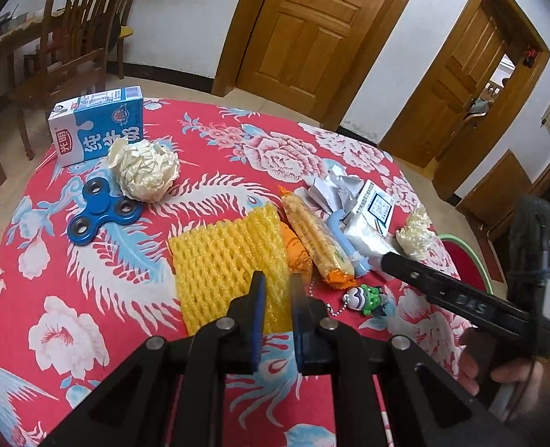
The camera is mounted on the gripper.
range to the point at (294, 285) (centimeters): 10.9
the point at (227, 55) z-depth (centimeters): 131.0
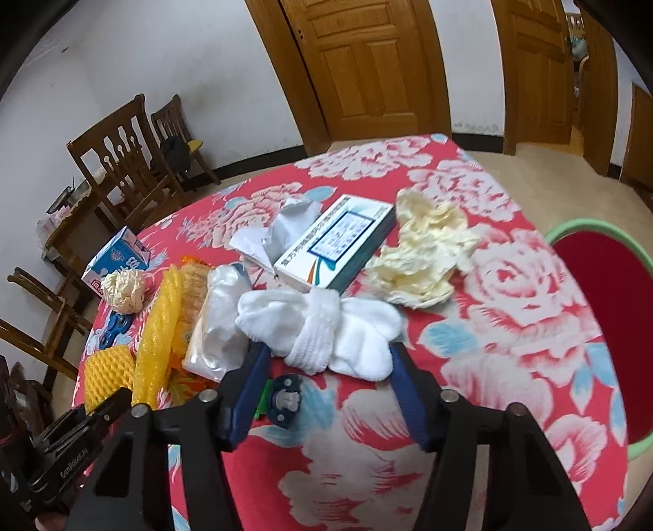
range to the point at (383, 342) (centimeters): 11.7
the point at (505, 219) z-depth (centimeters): 16.4
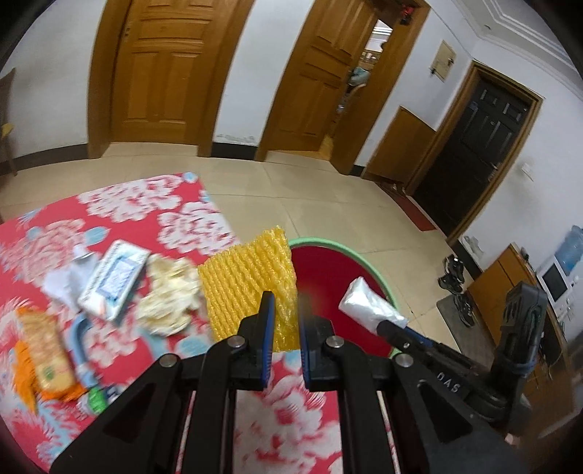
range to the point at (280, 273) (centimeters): 12.3
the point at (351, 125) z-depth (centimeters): 195.5
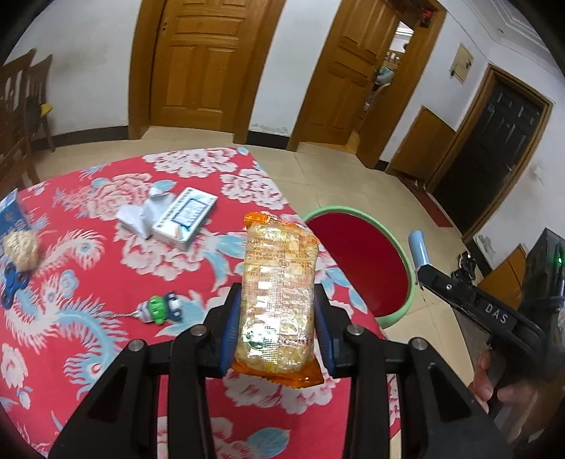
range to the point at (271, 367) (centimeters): 9.1
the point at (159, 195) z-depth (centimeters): 24.3
